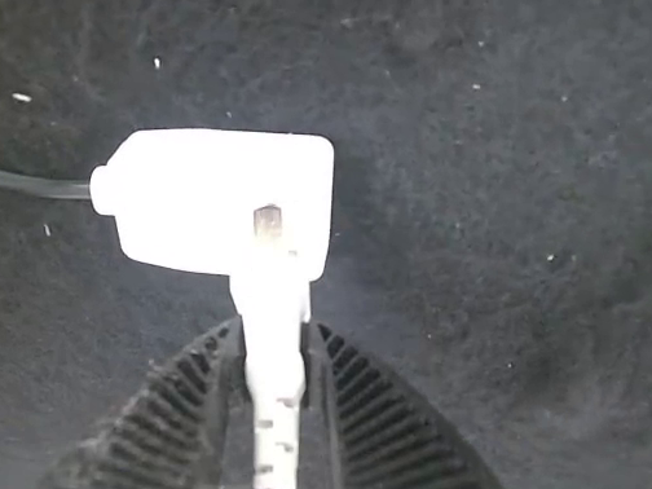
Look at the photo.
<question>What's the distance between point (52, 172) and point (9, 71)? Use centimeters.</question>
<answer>2.5 cm</answer>
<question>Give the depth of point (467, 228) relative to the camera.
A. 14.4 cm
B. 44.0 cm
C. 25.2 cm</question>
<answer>A</answer>
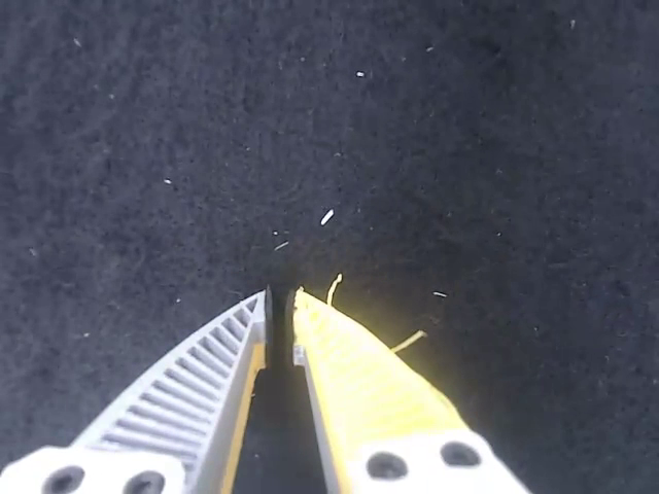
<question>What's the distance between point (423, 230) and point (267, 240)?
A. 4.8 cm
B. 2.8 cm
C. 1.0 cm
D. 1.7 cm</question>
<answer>A</answer>
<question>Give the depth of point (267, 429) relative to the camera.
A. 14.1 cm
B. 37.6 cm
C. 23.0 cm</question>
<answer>A</answer>
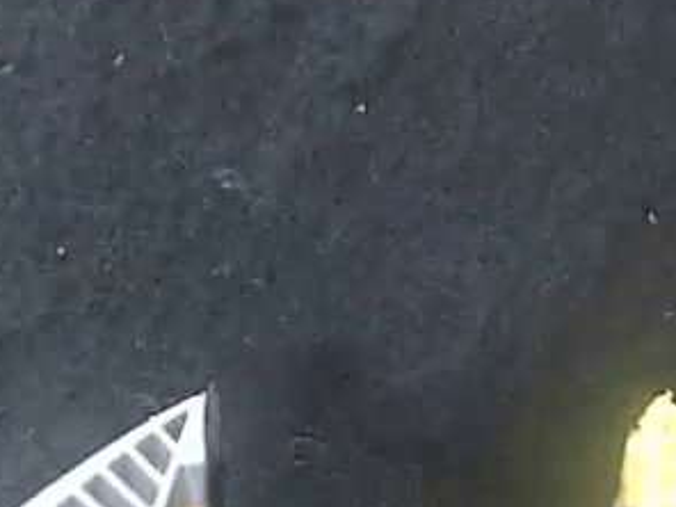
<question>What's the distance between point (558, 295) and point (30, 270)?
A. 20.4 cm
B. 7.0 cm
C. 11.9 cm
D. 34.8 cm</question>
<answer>B</answer>
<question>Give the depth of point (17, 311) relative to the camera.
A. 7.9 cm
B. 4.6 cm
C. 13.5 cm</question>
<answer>C</answer>
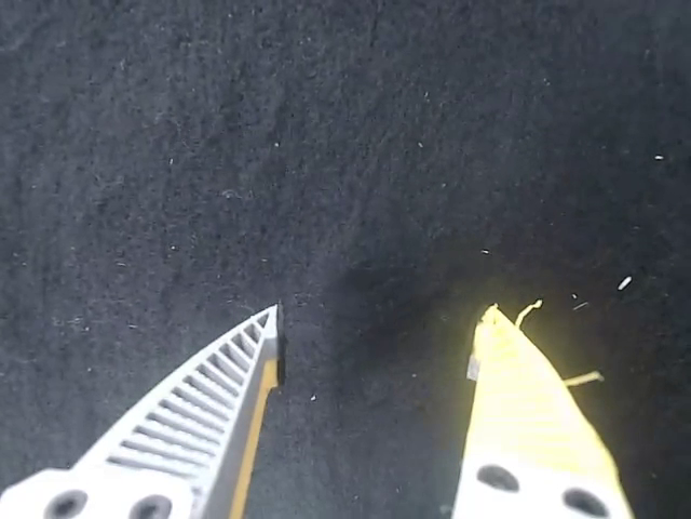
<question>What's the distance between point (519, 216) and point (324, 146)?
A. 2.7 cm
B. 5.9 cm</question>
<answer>B</answer>
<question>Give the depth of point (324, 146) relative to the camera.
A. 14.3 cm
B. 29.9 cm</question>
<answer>A</answer>
